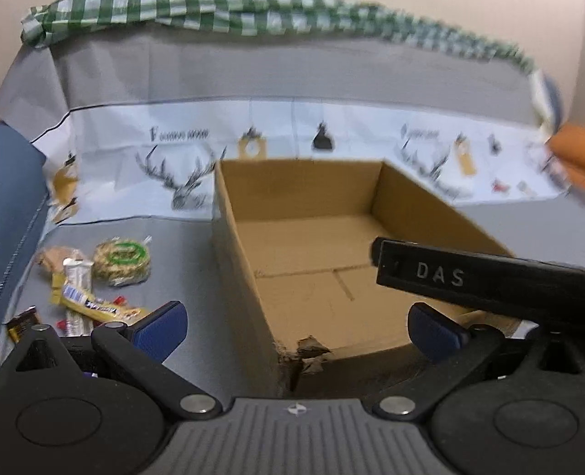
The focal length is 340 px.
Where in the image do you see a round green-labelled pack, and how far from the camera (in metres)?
(123, 261), 0.396 metres

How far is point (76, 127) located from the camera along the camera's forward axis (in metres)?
0.540

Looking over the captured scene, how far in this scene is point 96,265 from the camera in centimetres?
38.0

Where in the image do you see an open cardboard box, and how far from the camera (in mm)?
[236, 238], 294 mm

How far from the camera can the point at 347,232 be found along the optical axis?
1.720ft

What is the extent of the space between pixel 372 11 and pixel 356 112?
11.27 inches

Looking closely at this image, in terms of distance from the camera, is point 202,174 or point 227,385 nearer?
point 227,385

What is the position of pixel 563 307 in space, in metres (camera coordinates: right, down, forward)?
(0.077, 0.021, 0.073)

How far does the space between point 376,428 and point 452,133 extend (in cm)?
98.3

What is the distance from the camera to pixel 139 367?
0.233 feet

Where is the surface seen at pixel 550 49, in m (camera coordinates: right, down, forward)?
(1.311, -0.936, 1.145)

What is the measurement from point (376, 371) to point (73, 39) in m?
0.738

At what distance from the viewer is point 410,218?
0.486 metres

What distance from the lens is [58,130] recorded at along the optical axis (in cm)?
48.3

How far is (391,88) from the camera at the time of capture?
78.8 cm

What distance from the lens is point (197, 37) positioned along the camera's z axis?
59.0cm

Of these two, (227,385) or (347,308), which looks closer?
(227,385)

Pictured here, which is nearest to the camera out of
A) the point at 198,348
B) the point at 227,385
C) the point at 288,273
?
the point at 227,385

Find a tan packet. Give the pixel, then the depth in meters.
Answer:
(56,258), 0.357 meters

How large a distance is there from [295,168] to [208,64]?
337 mm
